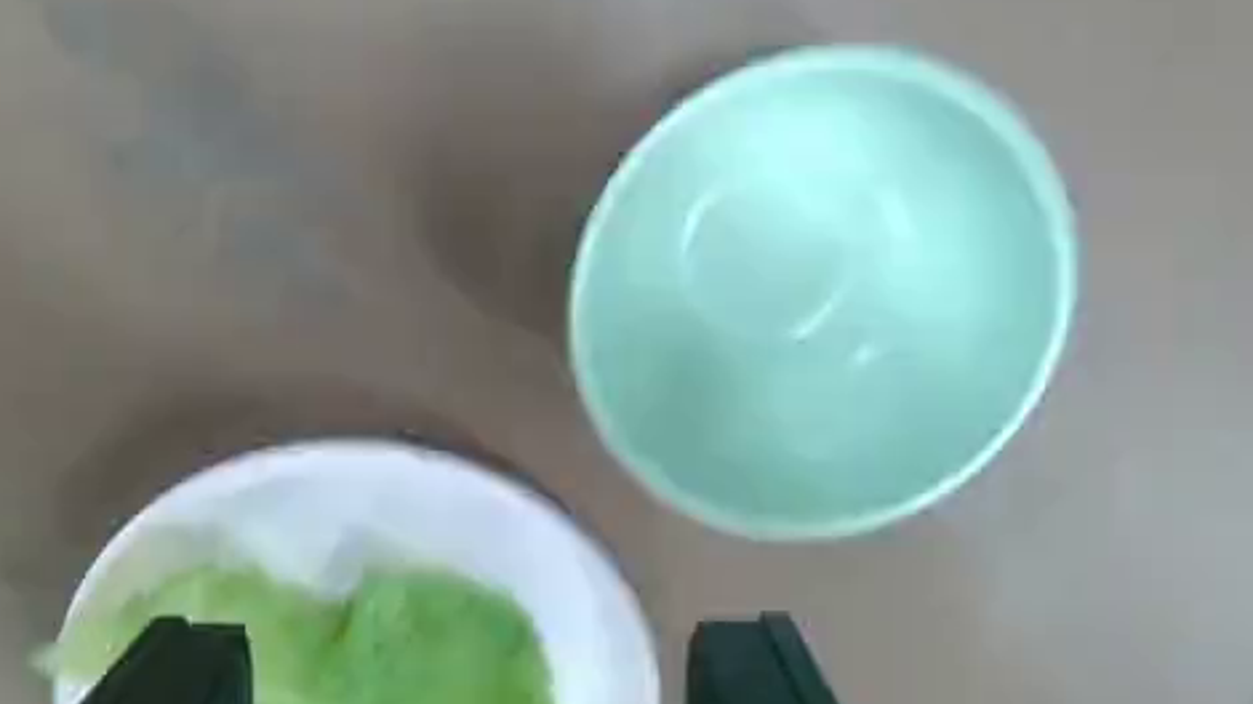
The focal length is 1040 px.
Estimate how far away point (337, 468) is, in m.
0.300
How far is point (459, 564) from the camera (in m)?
0.318
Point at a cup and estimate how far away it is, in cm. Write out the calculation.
Location: (822, 289)
Edges: (569, 294), (1075, 294)
Apparent size = 1075 - 569 = 506 px
True size ≈ 12.6 cm
Depth = focal length · true size / apparent size = 1040 · 12.6 / 506 = 25.9 cm
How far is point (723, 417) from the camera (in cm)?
28.4
